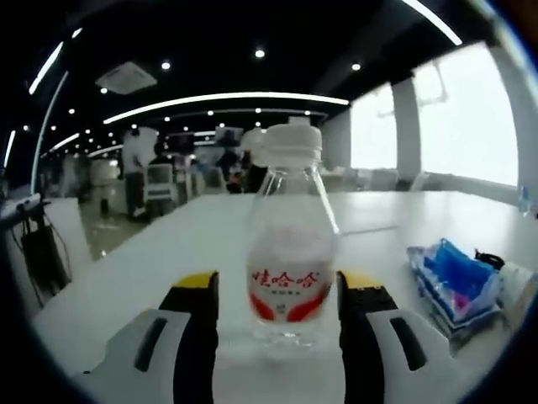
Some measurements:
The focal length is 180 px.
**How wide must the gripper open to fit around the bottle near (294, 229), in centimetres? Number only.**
4.6

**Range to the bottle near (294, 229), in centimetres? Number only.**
8.4

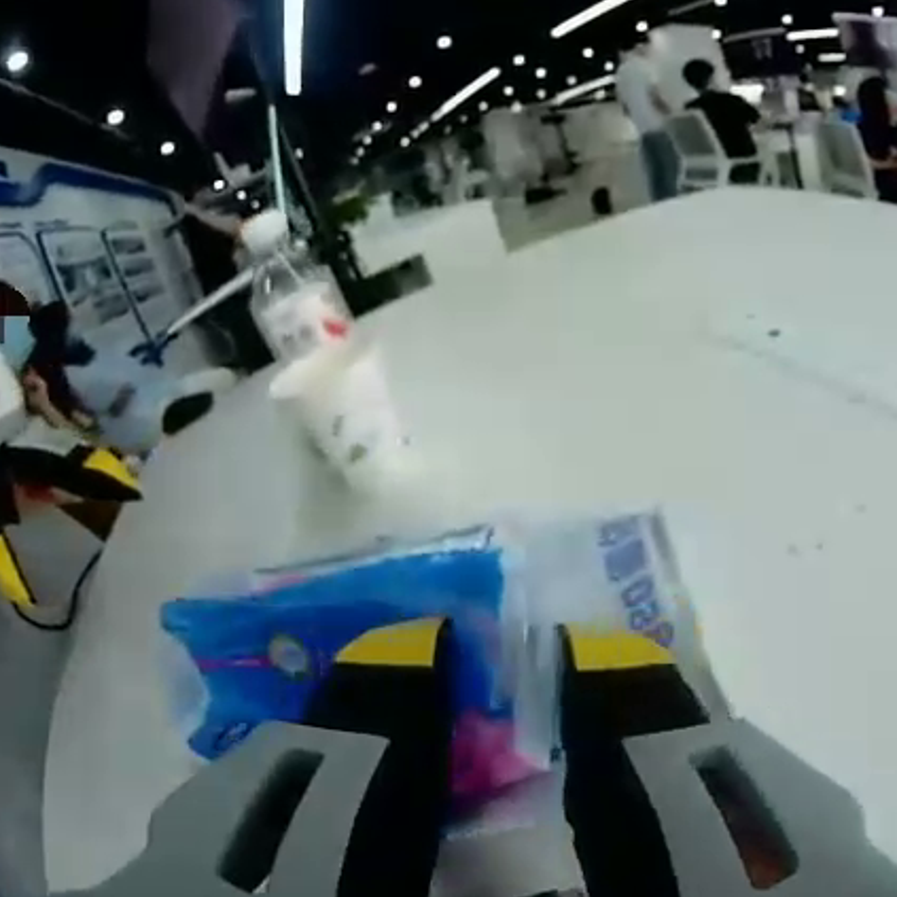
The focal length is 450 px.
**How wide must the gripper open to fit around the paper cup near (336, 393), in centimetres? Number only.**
4.9

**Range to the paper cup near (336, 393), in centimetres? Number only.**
21.5

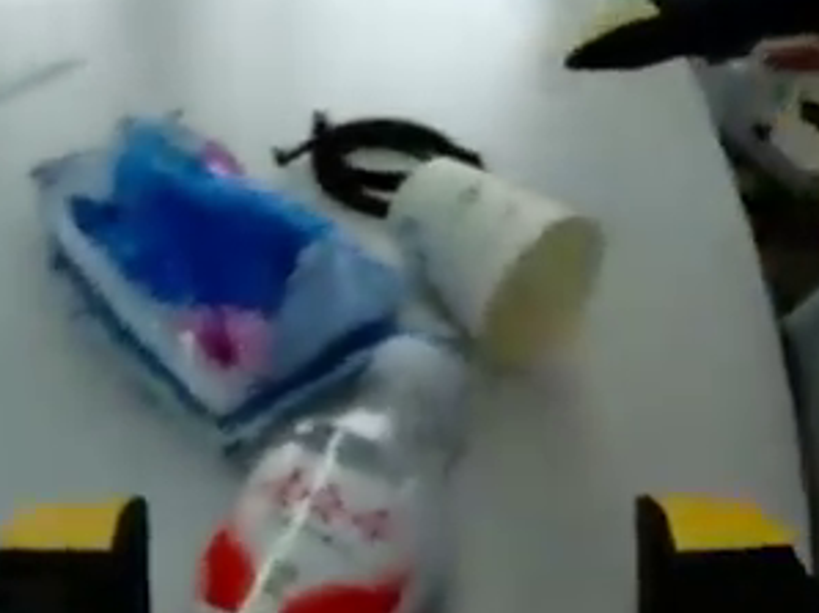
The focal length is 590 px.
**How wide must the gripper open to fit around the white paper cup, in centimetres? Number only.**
5.9

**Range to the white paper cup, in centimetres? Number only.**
21.0

